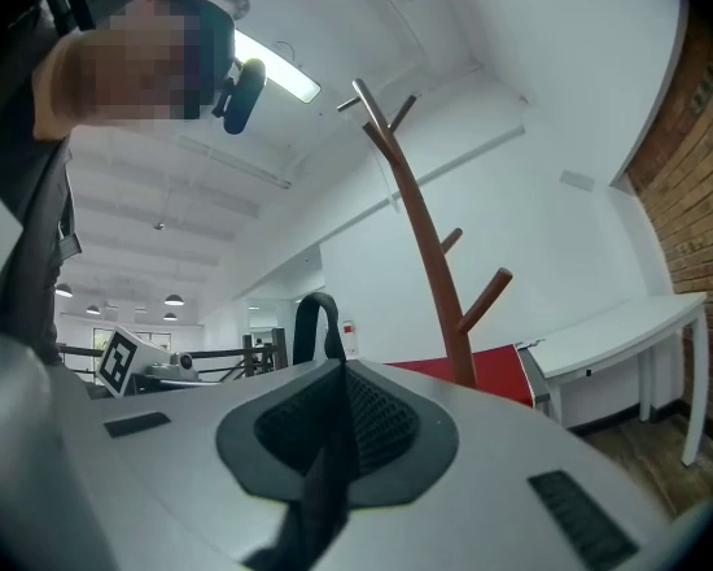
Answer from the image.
[request] How far off is the point at (406, 245) from the point at (248, 328)? I need it in feet.
[reply] 12.8ft
[request] Which one is deeper in the image, the point at (289, 244) or the point at (420, 257)?
[reply] The point at (289, 244)
[request] How far is the point at (248, 328) from me, looking through this camera? I need it in feet.
[reply] 13.1ft
